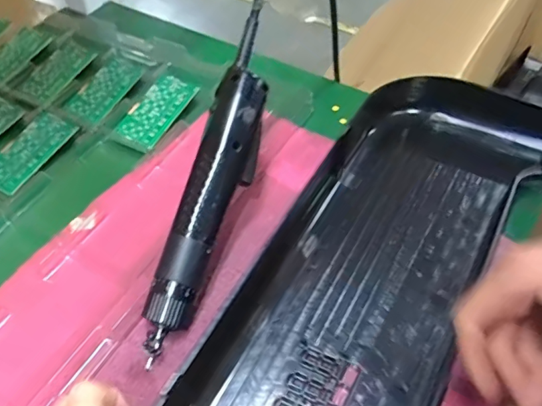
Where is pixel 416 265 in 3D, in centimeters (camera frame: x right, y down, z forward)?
(10.9, 4.8, 38.5)

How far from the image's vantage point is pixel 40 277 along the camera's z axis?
1.220ft

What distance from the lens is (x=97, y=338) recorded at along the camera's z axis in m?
0.338

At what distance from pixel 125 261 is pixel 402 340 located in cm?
21.2

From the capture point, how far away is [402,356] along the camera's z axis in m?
0.335

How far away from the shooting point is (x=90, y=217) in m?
0.410

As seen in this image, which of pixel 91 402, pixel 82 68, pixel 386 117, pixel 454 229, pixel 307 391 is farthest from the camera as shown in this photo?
pixel 82 68

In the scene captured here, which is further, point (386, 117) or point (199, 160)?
point (386, 117)

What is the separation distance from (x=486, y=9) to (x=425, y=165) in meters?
0.911

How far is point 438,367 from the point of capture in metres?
0.333

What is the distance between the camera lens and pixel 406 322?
1.153 ft

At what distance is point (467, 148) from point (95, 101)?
36.7 cm

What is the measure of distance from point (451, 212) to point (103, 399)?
1.010ft

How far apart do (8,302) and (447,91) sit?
411 millimetres

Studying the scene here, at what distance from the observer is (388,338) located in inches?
13.52

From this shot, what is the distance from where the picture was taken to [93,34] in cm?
58.1

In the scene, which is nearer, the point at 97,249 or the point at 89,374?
the point at 89,374

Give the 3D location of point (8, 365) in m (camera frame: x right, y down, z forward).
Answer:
(-0.182, 0.113, 0.325)

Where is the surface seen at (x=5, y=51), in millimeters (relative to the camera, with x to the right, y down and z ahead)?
(-307, -175, 569)

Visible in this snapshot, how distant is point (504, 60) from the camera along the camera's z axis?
118.5 cm

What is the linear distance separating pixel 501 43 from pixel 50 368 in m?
1.125

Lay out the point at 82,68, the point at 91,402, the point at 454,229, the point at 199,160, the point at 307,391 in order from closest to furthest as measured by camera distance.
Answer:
the point at 91,402 < the point at 307,391 < the point at 199,160 < the point at 454,229 < the point at 82,68

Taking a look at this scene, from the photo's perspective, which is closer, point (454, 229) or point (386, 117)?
point (454, 229)
